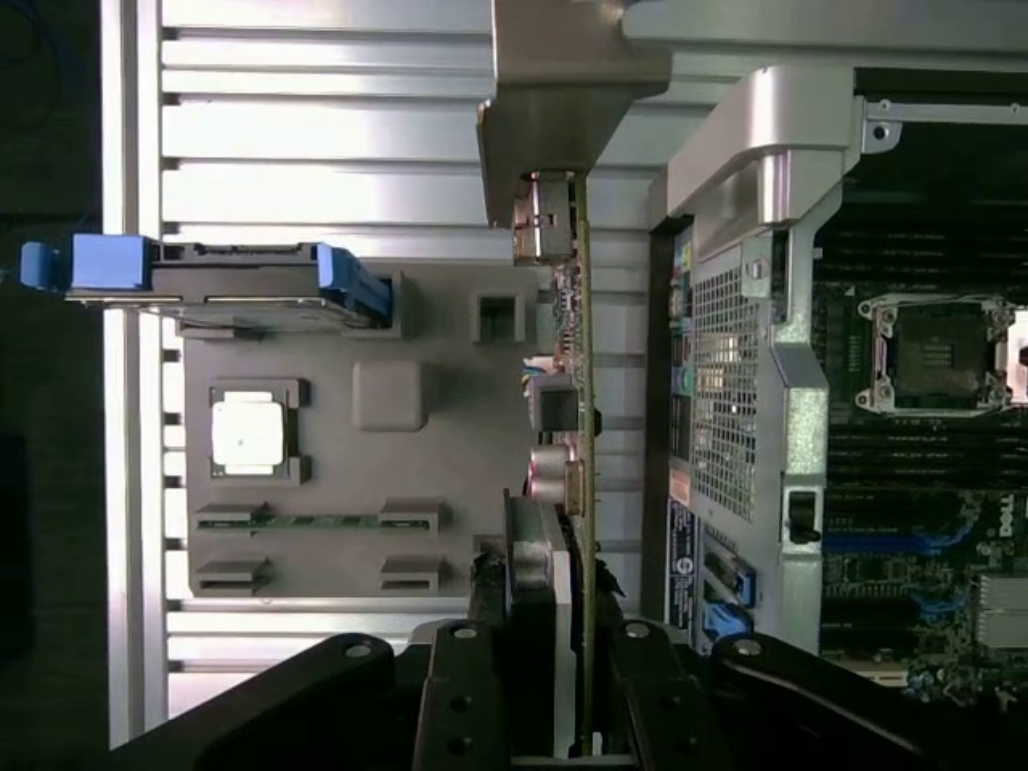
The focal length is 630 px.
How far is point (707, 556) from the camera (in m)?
0.37
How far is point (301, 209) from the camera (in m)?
0.39
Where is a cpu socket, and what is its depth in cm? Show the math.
Location: (937, 344)
Opposite edges: (873, 354), (1007, 357)
Apparent size = √((1007 − 873)² + (357 − 354)²) = 134 px
Physical size ≈ 8.1 cm
Distance = focal length × physical size ÷ apparent size = 630 × 8.1 ÷ 134 = 38.1 cm
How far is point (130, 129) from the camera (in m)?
0.39
